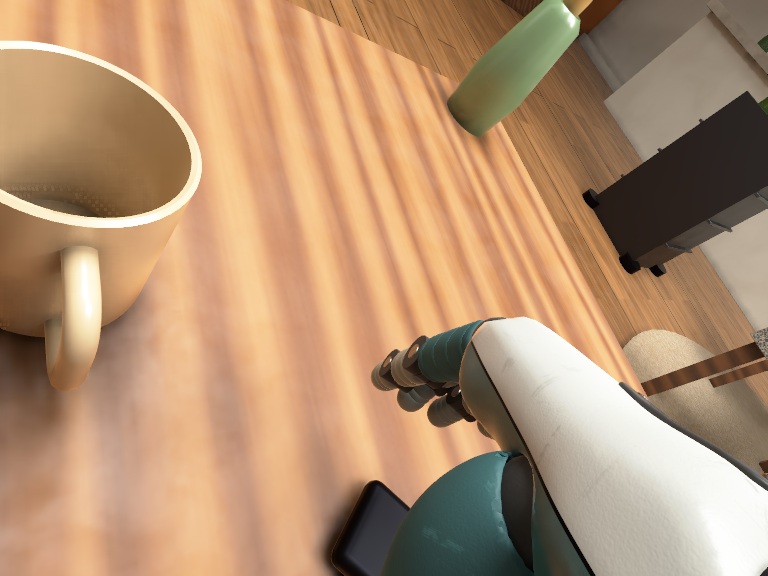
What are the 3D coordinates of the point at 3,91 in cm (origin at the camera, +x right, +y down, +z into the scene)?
(-14.5, -7.5, 17.5)

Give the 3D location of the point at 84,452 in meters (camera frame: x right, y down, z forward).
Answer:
(-0.129, 0.071, 0.198)

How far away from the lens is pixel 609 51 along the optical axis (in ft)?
14.605

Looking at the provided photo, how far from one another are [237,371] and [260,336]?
27 millimetres

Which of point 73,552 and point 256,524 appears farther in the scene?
point 256,524

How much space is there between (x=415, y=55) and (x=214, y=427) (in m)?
1.962

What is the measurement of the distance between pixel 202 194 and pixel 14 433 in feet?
0.558

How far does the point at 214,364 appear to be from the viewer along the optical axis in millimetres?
251

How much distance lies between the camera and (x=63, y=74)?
18.3 centimetres

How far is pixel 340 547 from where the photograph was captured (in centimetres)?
23.2

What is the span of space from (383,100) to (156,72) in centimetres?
25.3

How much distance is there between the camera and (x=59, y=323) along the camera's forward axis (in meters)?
0.193

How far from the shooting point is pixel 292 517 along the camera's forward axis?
0.236 m

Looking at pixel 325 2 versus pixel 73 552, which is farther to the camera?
pixel 325 2

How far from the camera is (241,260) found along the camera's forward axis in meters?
0.296

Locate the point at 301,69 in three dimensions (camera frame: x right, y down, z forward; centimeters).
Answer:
(-8.0, -21.3, 44.9)

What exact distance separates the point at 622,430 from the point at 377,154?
1.334ft

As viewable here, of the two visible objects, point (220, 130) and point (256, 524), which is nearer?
point (256, 524)

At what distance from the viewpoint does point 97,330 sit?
0.502 feet

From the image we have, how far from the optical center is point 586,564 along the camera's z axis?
69 mm

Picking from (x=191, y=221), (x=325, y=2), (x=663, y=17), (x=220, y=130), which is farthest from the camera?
(x=663, y=17)

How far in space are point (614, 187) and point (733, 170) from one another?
1.512 ft

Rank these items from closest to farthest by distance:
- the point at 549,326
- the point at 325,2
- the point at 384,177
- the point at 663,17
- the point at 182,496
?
the point at 182,496 → the point at 384,177 → the point at 549,326 → the point at 325,2 → the point at 663,17
